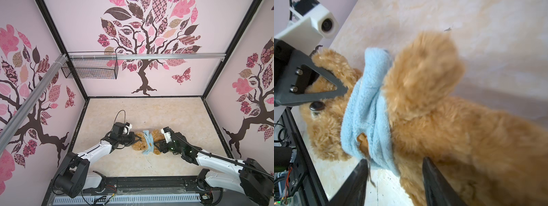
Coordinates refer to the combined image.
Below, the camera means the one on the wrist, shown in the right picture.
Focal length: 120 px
[INFO] the eye @ (x=317, y=106) horizontal side vs hand: Left.
[INFO] tool tip to the eye @ (x=317, y=106) along axis: 5.3 centimetres.
[INFO] Gripper-view vertical move to the eye @ (x=317, y=106): Up.
